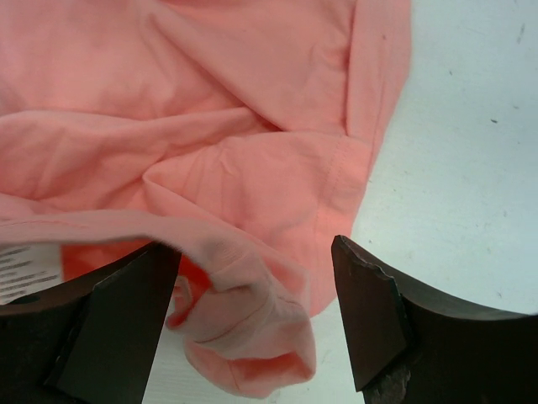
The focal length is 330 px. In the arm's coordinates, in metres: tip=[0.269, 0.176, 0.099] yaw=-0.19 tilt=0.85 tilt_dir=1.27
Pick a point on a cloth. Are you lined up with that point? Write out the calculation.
Cloth: pixel (210, 128)
Where the gripper would land, going straight down: (248, 229)
Error right in the image ~ -0.023 m
Error up in the image ~ 0.064 m
Image right, in the arm's axes = (cos(yaw), sin(yaw)) = (cos(-0.19), sin(-0.19)) = (0.982, -0.189)
Image up, in the arm's axes = (-sin(yaw), cos(yaw)) = (0.189, 0.982)
Move = error right * image right + error up * image up = -0.023 * (0.982, -0.189) + 0.064 * (0.189, 0.982) = (-0.010, 0.067) m
Target = tip + move = (0.269, 0.176) + (-0.010, 0.067) = (0.259, 0.243) m
Length of the move = sqrt((-0.010)**2 + 0.067**2) = 0.068 m
Lined up (within 0.02 m)? 0.068 >= 0.02, so no
